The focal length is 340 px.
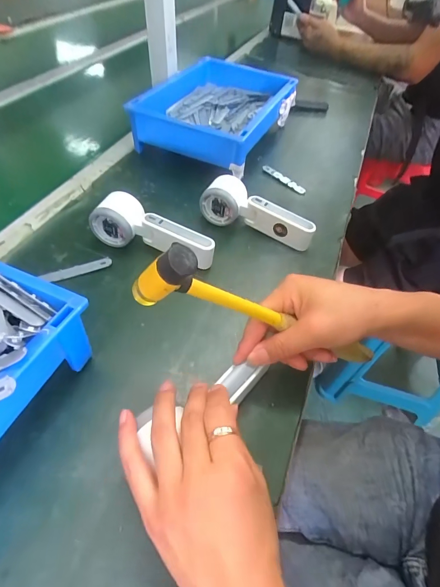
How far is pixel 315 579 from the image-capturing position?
370 millimetres

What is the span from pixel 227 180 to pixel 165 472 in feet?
1.325

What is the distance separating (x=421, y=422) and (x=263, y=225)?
96.3cm

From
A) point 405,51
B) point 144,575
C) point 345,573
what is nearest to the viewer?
point 144,575

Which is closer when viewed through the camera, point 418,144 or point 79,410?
point 79,410

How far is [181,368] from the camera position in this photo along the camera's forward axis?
1.179ft

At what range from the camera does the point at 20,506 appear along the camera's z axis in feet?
0.896

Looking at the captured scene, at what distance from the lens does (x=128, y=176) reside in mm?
561

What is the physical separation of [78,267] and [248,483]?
333 mm

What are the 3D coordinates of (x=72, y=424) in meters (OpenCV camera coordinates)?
(-0.140, 0.123, 0.318)

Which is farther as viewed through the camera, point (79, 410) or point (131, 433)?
point (79, 410)

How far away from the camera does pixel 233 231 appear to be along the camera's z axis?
506mm

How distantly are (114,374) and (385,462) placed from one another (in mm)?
328

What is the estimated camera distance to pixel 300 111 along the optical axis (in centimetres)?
80.3

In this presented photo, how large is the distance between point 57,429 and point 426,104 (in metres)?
1.348

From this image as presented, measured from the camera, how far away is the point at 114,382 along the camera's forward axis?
345 mm

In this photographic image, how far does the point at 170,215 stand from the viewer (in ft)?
1.709

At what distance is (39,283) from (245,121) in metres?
0.512

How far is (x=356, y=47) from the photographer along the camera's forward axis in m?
1.125

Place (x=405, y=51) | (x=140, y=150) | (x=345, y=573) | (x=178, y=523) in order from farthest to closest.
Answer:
(x=405, y=51)
(x=140, y=150)
(x=345, y=573)
(x=178, y=523)

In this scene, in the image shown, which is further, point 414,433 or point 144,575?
point 414,433

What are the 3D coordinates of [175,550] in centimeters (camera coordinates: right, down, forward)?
(-2.8, 16.0, 21.0)

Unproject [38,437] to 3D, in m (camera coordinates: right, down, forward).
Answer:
(-0.167, 0.132, 0.308)
